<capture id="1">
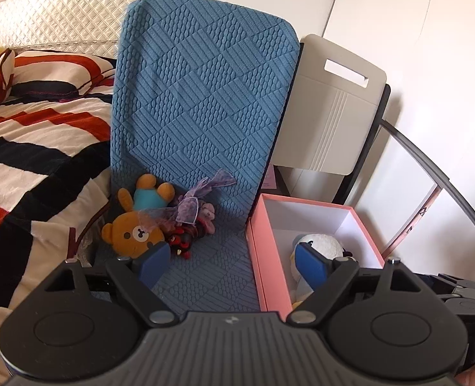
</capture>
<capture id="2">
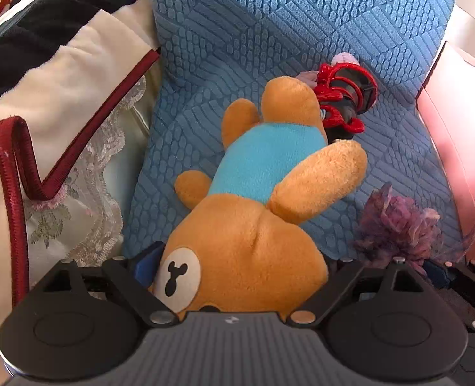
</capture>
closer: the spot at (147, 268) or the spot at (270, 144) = The spot at (147, 268).
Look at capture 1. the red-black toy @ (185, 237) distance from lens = 532 mm.
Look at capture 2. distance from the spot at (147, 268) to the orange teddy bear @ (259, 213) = 58 mm.
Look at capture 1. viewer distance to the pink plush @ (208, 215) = 580 mm.
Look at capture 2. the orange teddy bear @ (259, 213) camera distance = 107 mm.
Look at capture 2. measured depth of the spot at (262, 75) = 277 mm.
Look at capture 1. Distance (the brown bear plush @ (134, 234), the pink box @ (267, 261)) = 287 mm.
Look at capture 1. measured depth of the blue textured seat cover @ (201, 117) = 486 mm.
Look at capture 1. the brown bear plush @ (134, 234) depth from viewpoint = 457 mm.
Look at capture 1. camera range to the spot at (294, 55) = 424 mm.
